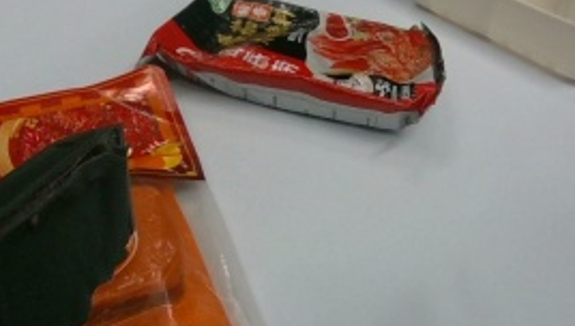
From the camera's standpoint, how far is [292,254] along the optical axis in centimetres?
22.1

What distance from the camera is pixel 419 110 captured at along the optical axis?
0.909 feet

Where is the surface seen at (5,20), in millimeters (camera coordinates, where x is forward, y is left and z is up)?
(369, 220, 112)

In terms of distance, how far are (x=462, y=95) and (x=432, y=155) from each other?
93mm

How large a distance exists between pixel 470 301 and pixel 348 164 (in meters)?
0.102

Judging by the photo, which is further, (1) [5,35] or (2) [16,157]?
(1) [5,35]

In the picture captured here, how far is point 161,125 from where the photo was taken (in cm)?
26.4

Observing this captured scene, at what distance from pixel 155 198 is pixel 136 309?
2.35 inches

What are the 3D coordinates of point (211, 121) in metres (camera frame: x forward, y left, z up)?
(0.296, 0.047, 0.027)

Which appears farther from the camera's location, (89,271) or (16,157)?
(16,157)

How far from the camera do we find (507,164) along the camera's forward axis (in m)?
0.295

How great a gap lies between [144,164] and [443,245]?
156 millimetres

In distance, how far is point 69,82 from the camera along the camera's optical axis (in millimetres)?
310

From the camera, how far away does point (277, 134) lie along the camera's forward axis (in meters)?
0.293

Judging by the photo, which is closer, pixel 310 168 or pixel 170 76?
pixel 310 168

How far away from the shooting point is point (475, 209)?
0.851 ft

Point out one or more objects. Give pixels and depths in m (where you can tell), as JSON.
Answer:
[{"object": "orange-red clear-windowed snack bag", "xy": [172, 322]}, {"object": "red-and-black pouch", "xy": [312, 54], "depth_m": 0.334}]

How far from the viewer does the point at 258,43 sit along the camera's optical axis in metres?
0.335
